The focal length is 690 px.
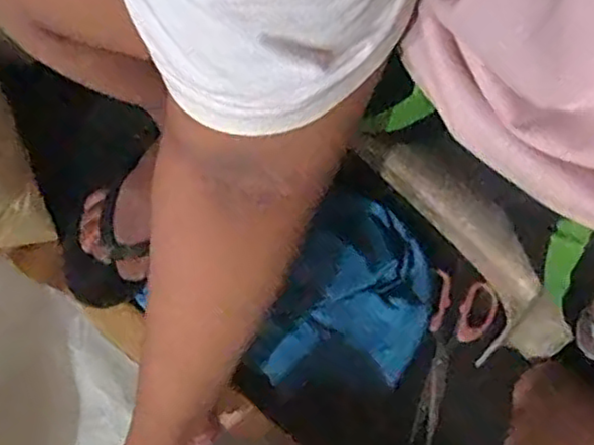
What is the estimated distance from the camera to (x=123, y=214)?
695mm

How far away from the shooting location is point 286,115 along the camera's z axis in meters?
0.332

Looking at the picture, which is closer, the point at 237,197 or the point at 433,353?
the point at 237,197

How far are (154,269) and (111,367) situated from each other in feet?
0.950

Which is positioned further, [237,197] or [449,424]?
[449,424]

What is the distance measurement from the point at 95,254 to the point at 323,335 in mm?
252

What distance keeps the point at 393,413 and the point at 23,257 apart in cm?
42.9

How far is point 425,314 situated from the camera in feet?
2.387

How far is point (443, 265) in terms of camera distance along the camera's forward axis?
2.484ft

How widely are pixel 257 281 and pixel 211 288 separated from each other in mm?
32

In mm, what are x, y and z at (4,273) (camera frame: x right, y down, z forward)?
(-309, 54, 724)

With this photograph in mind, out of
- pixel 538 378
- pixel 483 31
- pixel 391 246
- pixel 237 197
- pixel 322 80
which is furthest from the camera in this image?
pixel 391 246

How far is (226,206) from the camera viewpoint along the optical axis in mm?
429

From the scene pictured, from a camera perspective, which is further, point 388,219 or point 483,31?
point 388,219

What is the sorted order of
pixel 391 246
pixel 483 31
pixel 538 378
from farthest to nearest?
pixel 391 246 → pixel 538 378 → pixel 483 31

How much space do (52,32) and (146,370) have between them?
246 millimetres

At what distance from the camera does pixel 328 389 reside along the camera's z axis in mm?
721

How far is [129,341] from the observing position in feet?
2.373

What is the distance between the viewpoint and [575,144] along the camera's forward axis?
306mm

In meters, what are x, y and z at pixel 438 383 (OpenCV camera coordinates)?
(0.150, 0.171, 0.727)

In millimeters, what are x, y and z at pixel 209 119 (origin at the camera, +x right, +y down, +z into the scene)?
(-44, -52, 345)

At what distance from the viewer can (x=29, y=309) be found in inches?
29.03

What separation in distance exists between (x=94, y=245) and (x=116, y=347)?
109 millimetres
